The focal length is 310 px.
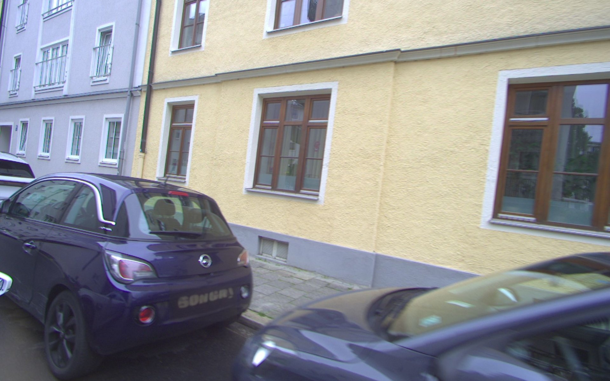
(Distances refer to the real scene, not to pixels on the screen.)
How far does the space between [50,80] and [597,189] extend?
54.7ft

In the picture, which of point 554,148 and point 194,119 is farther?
point 194,119

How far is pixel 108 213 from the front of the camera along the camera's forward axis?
2473 millimetres

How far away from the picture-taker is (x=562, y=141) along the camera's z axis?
180 inches

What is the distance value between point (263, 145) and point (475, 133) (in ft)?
13.4

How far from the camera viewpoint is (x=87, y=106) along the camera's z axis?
35.0ft

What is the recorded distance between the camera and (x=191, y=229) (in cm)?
380

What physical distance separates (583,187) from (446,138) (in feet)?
6.29

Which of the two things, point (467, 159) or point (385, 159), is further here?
point (385, 159)

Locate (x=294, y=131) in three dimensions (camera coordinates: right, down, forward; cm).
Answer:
(-26, -144, 700)

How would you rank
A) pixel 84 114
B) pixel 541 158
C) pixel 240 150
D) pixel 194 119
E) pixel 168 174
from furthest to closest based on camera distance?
1. pixel 84 114
2. pixel 168 174
3. pixel 194 119
4. pixel 240 150
5. pixel 541 158

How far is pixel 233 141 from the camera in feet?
23.2

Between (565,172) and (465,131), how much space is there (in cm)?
153

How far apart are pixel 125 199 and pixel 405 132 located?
165 inches

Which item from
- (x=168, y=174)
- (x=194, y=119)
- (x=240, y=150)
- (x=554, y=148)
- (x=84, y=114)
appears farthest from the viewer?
(x=84, y=114)

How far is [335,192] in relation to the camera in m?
5.69

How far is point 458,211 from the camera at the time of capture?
4.70 metres

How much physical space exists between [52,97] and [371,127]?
13.2 metres

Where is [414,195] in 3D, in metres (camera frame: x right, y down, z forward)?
(1.74, -0.06, 5.04)

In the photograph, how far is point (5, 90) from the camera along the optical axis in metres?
14.9

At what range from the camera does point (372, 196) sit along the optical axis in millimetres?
5336

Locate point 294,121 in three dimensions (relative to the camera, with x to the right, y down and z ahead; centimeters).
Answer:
(-28, -166, 701)

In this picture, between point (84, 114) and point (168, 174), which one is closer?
point (168, 174)
